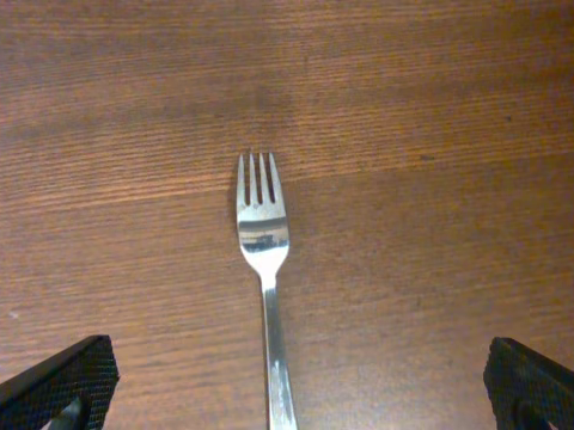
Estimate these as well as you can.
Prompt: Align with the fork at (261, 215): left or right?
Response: The answer is left.

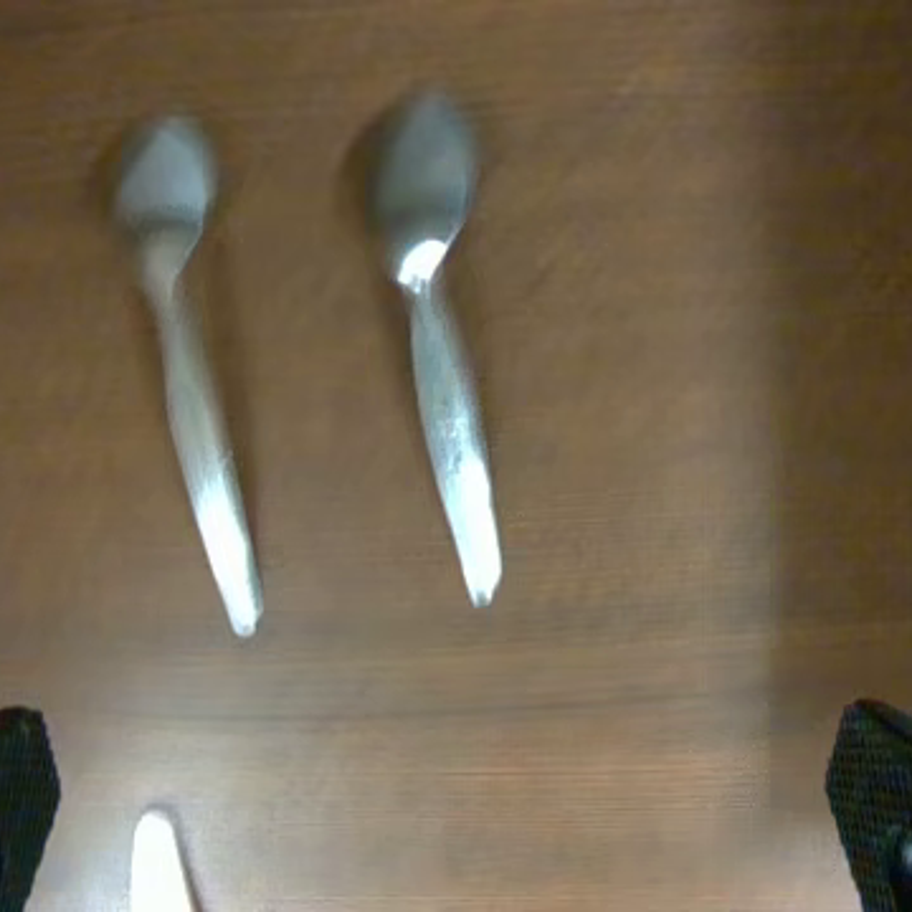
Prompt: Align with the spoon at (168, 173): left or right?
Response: The answer is left.

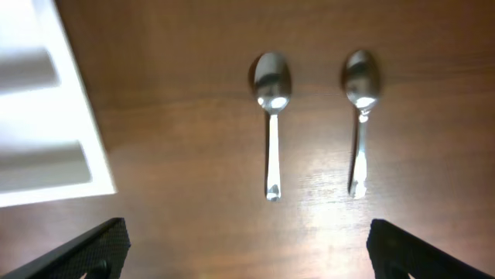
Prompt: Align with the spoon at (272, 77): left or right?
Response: The answer is right.

